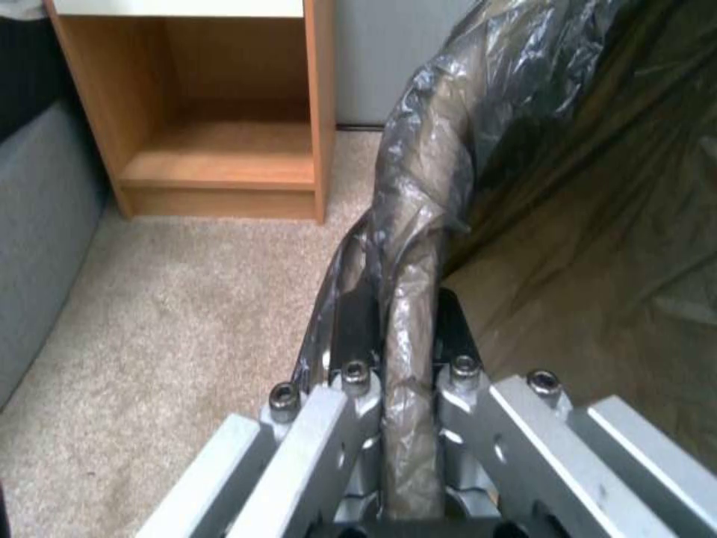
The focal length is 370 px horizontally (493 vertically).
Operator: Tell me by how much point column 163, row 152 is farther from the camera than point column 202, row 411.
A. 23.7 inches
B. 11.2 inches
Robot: B.
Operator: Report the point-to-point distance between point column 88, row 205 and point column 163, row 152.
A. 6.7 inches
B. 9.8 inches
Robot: A.
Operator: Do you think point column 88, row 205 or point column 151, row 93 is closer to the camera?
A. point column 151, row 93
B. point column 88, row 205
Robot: B.
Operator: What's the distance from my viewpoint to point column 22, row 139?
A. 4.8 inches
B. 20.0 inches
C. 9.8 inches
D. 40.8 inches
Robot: B.
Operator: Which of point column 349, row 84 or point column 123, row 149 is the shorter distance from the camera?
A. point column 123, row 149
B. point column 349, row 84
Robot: A.
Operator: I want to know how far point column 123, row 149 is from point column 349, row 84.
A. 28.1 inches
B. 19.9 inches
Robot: B.
